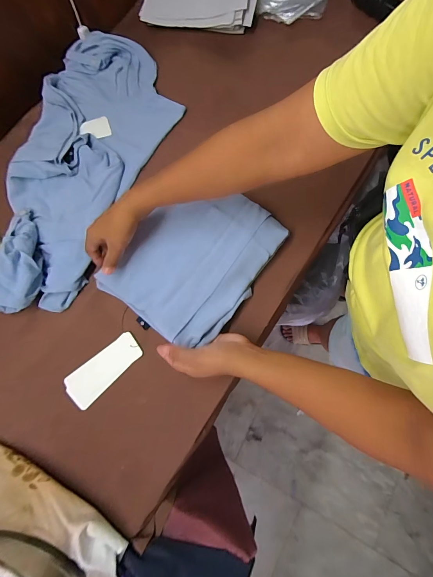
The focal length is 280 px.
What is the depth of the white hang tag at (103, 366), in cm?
44.8
